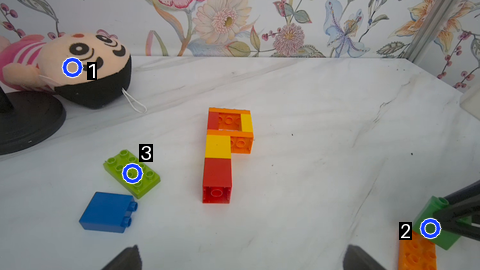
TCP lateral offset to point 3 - Left: 128mm
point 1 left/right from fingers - Left: 218mm
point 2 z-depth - 204mm
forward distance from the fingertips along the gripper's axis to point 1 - 221mm
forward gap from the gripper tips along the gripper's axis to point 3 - 143mm
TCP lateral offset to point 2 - Right: 178mm
